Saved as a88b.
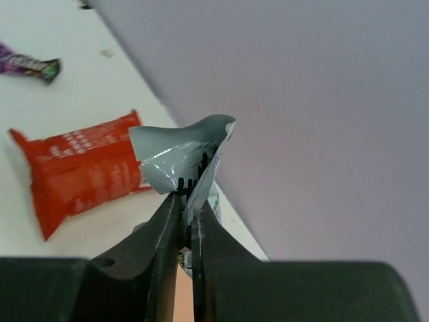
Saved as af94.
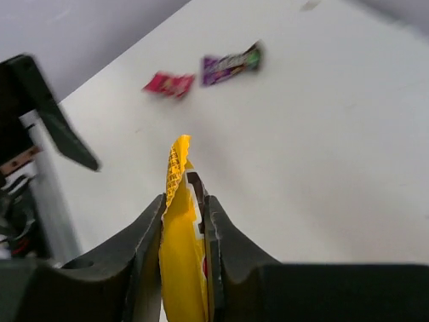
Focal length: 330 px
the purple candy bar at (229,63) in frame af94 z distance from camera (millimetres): 654
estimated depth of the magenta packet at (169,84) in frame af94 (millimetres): 709
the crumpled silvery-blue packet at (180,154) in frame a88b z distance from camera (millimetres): 148
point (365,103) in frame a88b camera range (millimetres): 527
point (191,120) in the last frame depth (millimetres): 659
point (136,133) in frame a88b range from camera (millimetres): 152
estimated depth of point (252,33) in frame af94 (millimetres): 711
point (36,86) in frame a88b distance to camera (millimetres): 669
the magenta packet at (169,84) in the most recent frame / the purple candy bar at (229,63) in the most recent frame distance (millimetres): 138
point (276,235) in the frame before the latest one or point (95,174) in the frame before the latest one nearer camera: point (95,174) in the frame before the latest one
